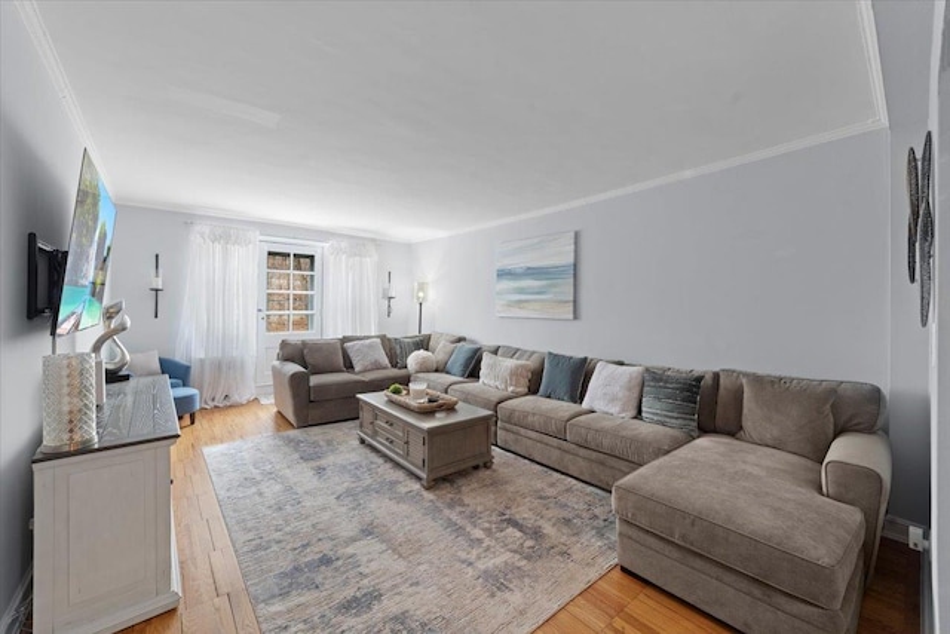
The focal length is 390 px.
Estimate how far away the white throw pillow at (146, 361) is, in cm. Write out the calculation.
Edges: (127, 369), (161, 369)
Physical span: about 33.0 cm
Span in the image = 161 - 127 = 34 px
Depth = focal length * physical span / span in the image = 390 * 33.0 / 34 = 378.5 cm
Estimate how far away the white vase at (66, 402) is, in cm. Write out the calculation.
Edges: (68, 353), (68, 452)
Physical span: about 38.1 cm
Span in the image = 452 - 353 = 99 px
Depth = focal length * physical span / span in the image = 390 * 38.1 / 99 = 150.1 cm
